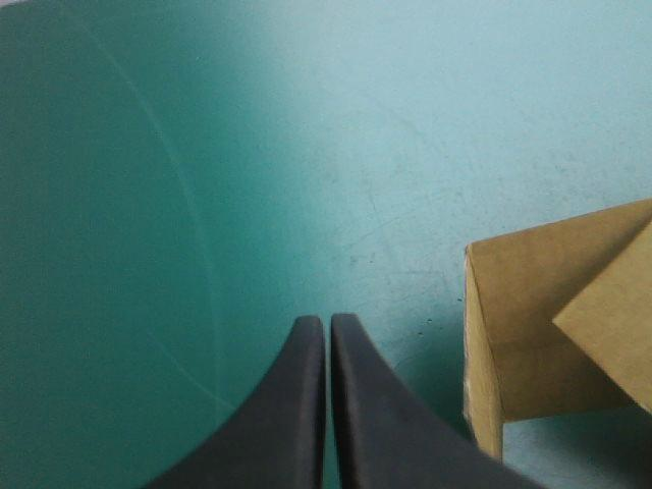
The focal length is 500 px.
From the look of it, the point at (x=157, y=449) is 38.6 cm from the camera.
Measured point to point, the point at (x=47, y=229) and the point at (x=156, y=125) are 13.4 cm apart.
Out of the point at (x=463, y=14) and the point at (x=358, y=249), closest to the camera is the point at (x=358, y=249).
Seen from the camera, of the point at (x=47, y=229) and the point at (x=457, y=415) the further one is the point at (x=47, y=229).
The distance of the point at (x=340, y=282) from the point at (x=457, y=415) is about 13.4 cm.
The 3D distance between the point at (x=157, y=449) and the point at (x=358, y=249) comes to 22.0 cm.
The point at (x=156, y=125) is at a depth of 48.1 cm.
The picture puts the point at (x=340, y=282) at a depth of 42.0 cm.
